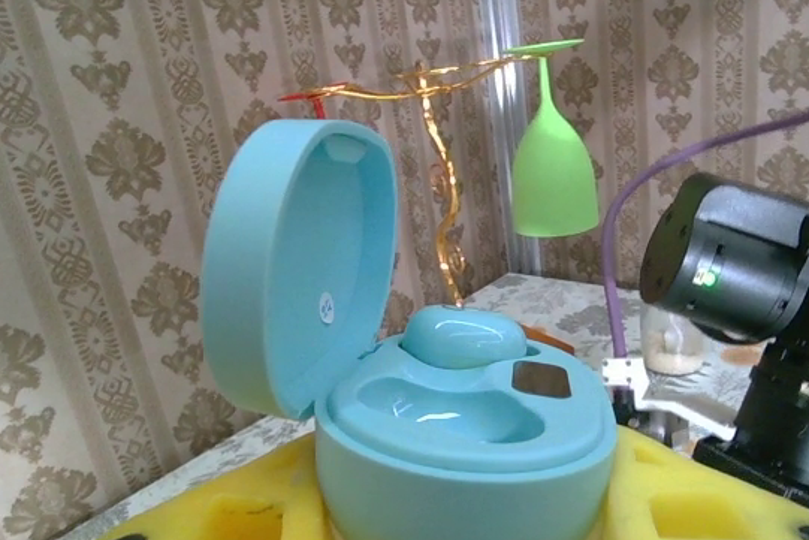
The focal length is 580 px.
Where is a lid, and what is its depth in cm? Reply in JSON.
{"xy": [299, 237], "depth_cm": 8.1}
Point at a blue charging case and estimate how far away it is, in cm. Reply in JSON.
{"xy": [476, 494], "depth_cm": 5.9}
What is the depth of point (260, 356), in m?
0.063
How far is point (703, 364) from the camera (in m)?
0.622
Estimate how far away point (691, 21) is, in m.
0.732
